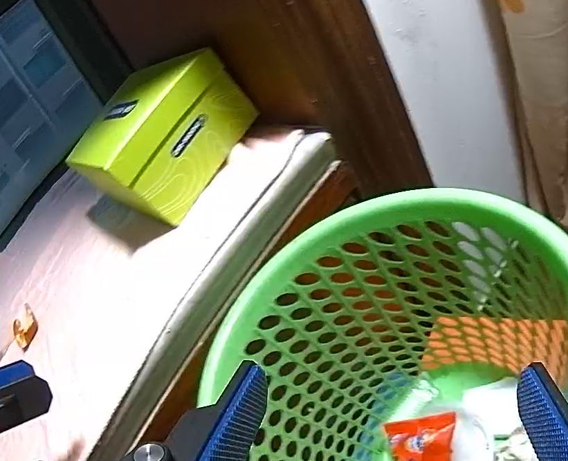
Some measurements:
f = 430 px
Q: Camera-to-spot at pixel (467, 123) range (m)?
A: 0.532 m
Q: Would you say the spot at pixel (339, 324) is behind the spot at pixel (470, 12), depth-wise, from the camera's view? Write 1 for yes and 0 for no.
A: 0
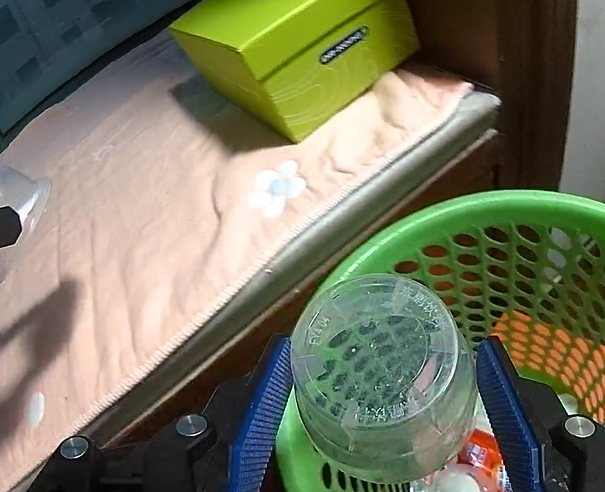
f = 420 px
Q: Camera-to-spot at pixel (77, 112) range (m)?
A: 0.596 m
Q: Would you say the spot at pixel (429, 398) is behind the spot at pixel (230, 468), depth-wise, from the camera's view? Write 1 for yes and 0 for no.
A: 1
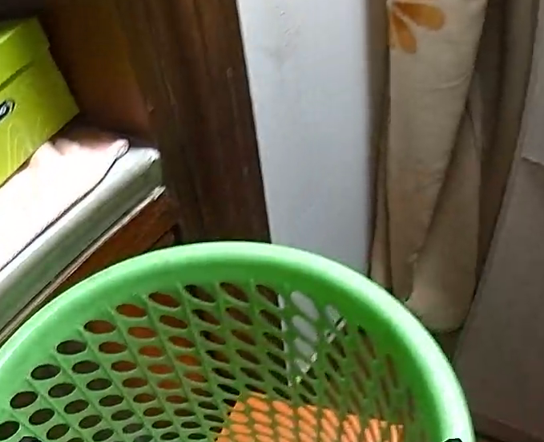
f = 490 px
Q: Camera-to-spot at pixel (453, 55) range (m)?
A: 0.486 m
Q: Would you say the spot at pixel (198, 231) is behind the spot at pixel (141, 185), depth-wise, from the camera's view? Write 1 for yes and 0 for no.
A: 1
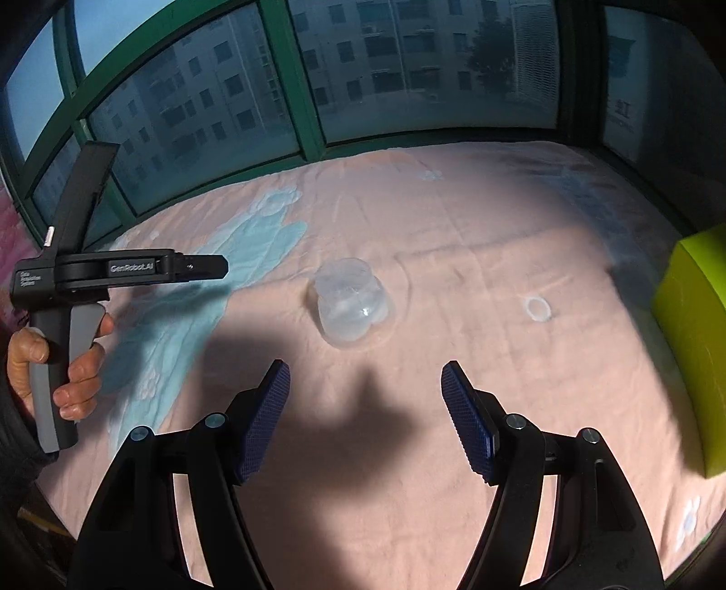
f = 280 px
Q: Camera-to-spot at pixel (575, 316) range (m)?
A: 0.195 m
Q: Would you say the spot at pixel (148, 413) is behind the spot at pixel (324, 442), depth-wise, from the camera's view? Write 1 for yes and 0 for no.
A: 1
